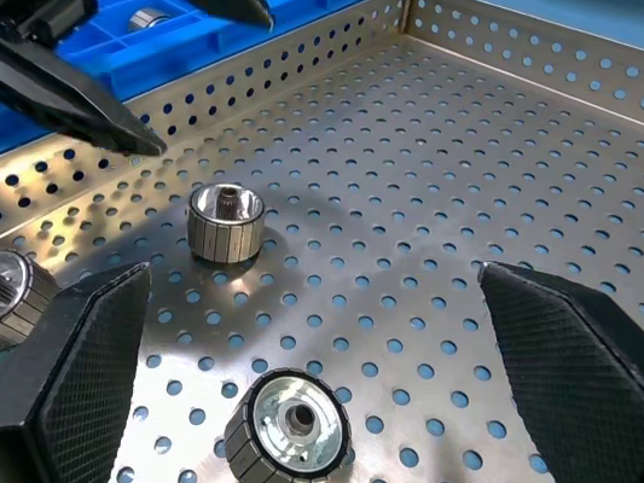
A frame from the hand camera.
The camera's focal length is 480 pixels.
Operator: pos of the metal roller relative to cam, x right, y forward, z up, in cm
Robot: -1.4, 20.8, 0.6
